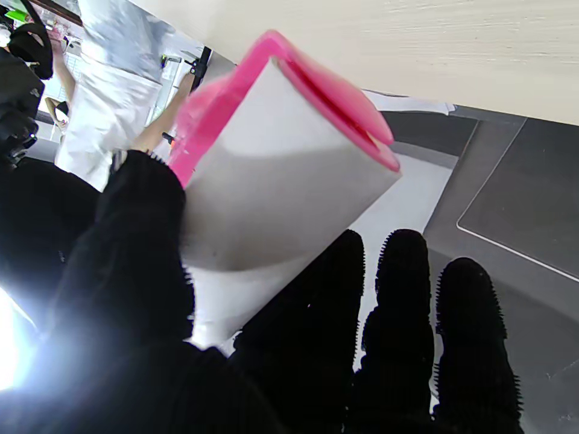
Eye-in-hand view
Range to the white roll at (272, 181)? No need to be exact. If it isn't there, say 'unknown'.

9 cm

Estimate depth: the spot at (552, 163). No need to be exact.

41 cm

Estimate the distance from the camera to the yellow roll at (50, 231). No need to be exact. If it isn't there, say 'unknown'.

unknown

